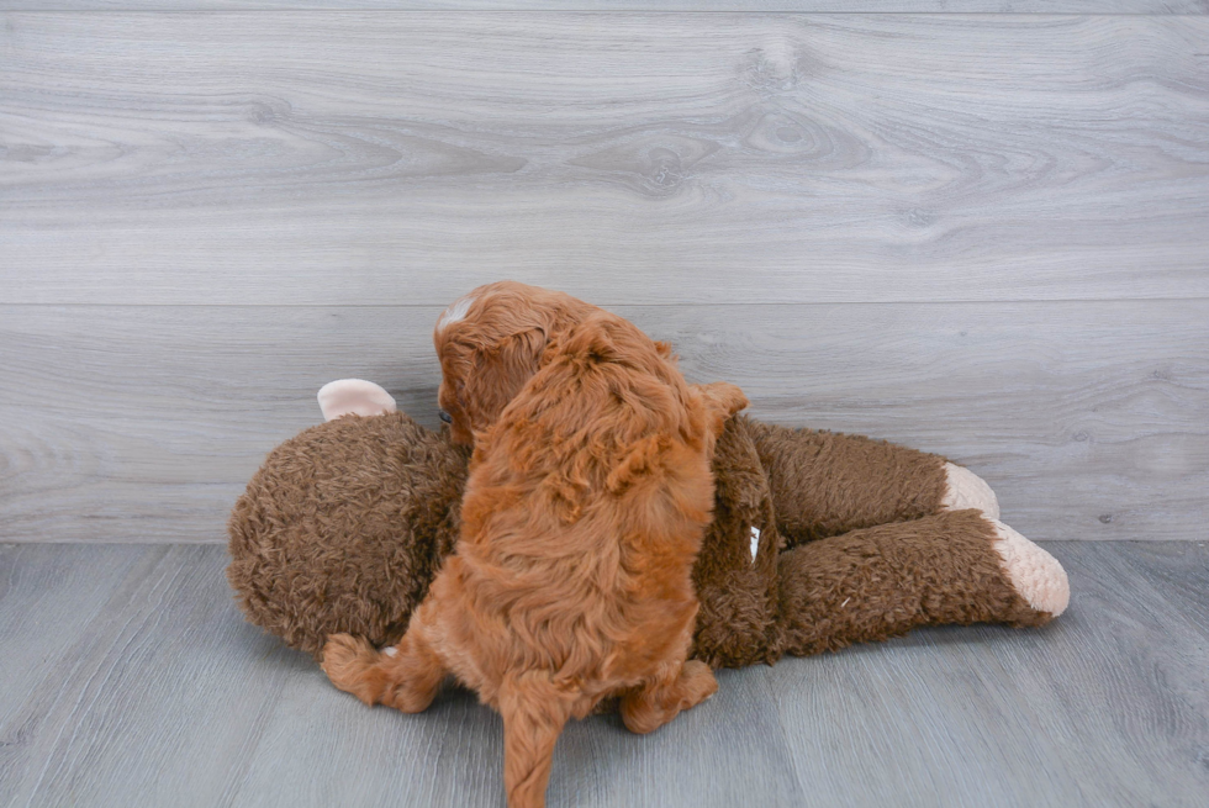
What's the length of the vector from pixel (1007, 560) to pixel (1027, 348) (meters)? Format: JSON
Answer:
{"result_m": 0.18}
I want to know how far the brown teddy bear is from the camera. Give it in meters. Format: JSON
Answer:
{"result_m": 0.73}
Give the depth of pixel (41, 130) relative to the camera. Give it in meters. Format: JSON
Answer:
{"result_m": 0.77}
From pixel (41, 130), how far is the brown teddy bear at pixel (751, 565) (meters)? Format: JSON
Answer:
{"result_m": 0.59}
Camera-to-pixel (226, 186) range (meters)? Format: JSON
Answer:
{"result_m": 0.78}
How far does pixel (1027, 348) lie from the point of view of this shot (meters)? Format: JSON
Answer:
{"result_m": 0.83}
